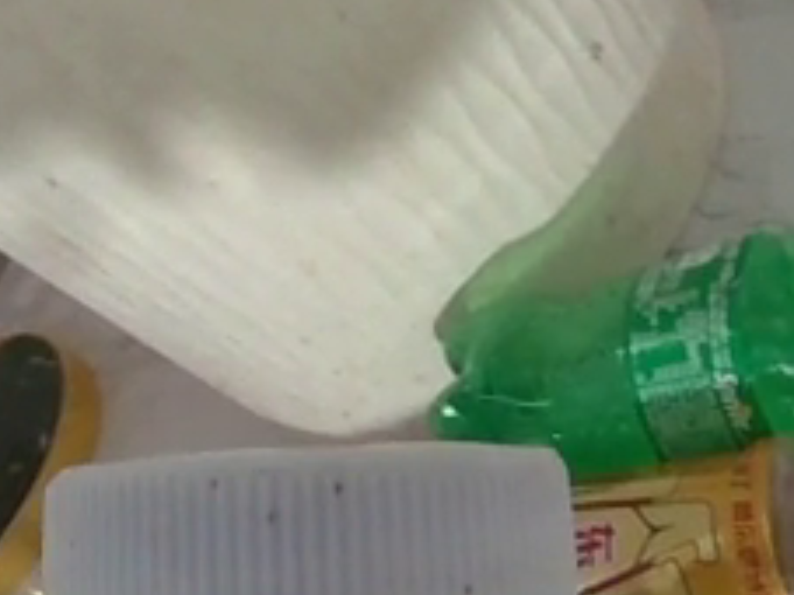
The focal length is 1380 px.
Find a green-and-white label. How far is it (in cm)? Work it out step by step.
Position in the image: (697, 404)
Edge pixels: (630, 359), (730, 349)
Size in the image = sqrt((730 - 630)^2 + (359 - 349)^2) = 100 px
Physical size ≈ 2.5 cm
Depth = focal length * physical size / size in the image = 1380 * 2.5 / 100 = 34.5 cm
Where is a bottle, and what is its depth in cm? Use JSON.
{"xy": [767, 334], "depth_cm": 32.8}
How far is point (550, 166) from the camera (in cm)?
39.8
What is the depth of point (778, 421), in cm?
33.0
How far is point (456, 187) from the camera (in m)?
0.387
